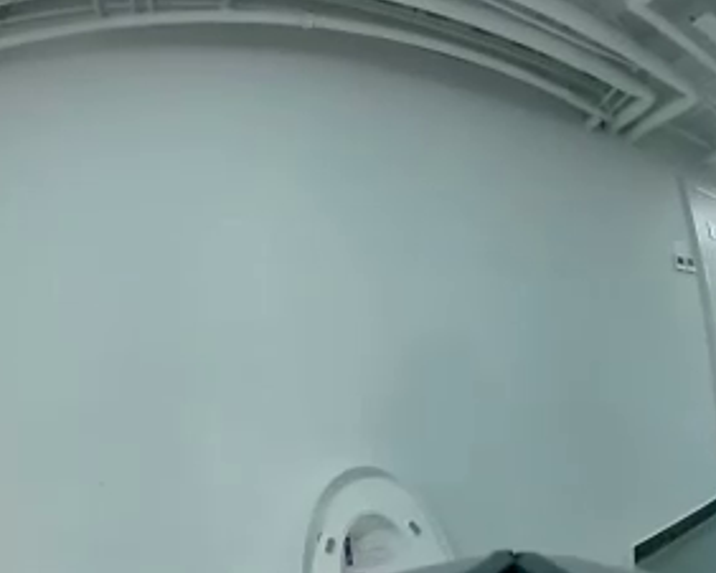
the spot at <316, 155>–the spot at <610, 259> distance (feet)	4
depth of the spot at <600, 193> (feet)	5
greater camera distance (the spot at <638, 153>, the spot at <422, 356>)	spot at <638, 153>
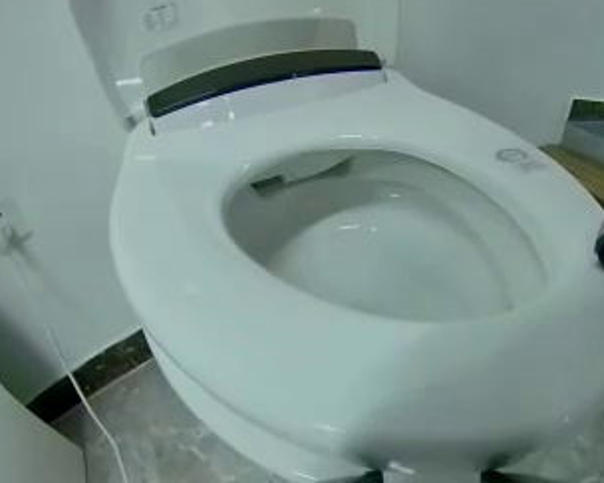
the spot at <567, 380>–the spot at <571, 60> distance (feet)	4
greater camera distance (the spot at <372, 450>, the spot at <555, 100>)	spot at <555, 100>
